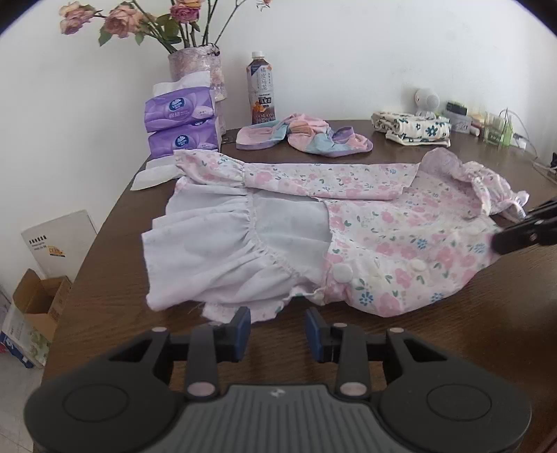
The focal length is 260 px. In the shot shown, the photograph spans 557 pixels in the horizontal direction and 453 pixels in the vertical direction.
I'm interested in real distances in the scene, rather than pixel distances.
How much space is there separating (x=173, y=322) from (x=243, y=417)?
159 mm

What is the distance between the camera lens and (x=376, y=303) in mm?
170

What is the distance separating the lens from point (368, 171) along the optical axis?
357 mm

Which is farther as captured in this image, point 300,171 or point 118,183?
point 118,183

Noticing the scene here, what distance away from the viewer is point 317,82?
0.61 metres

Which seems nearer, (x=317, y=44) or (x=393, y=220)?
(x=393, y=220)

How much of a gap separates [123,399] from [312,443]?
0.05 metres

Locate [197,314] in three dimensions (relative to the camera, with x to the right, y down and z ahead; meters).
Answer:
(-0.064, 0.048, 0.191)

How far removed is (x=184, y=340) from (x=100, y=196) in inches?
33.57

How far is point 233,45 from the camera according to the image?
1.658 feet

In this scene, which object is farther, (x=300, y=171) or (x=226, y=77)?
(x=226, y=77)

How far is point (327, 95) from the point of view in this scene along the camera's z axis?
2.096 feet

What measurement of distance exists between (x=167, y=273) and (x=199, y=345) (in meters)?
0.12

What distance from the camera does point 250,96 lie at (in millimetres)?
568

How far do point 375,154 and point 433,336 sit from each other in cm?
38.4

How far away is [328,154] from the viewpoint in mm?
426

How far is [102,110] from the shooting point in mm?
532

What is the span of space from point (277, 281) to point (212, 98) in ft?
1.35

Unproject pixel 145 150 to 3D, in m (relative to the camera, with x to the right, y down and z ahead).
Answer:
(-0.391, -0.297, 0.646)

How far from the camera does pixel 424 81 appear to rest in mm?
622

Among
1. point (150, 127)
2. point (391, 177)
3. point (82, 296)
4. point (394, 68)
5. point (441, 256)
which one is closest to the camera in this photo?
point (441, 256)

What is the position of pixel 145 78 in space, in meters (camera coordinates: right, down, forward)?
(-0.359, -0.468, 0.512)

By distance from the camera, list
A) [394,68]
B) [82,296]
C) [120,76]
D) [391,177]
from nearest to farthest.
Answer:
[82,296] → [391,177] → [120,76] → [394,68]
